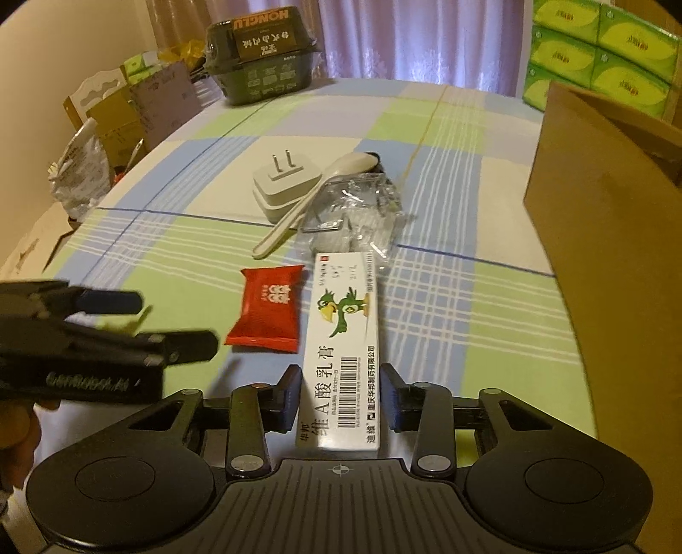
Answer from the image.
Width of the long white carton at column 339, row 393 greater than 2.6 inches? Return a boolean.
Answer:
false
Range to the white spoon at column 356, row 162?
Answer:
11.0 inches from the camera.
